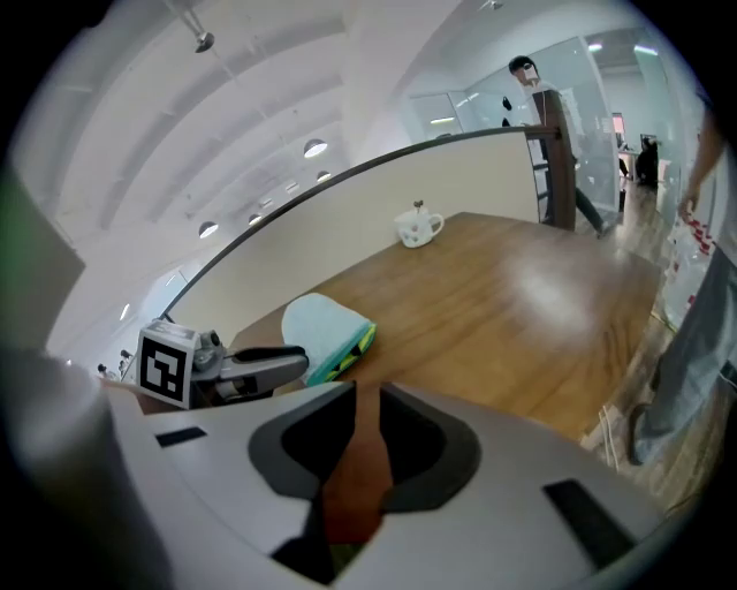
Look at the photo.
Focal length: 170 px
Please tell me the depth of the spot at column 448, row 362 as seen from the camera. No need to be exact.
About 18cm

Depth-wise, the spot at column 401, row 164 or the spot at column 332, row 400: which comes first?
The spot at column 332, row 400

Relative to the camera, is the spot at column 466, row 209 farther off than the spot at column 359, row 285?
Yes

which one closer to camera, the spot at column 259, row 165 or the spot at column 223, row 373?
The spot at column 223, row 373

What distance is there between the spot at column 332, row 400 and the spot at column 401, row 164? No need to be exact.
About 61cm

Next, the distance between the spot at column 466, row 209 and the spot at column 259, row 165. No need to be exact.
About 453cm

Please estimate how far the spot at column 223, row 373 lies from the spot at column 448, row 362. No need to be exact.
About 24cm

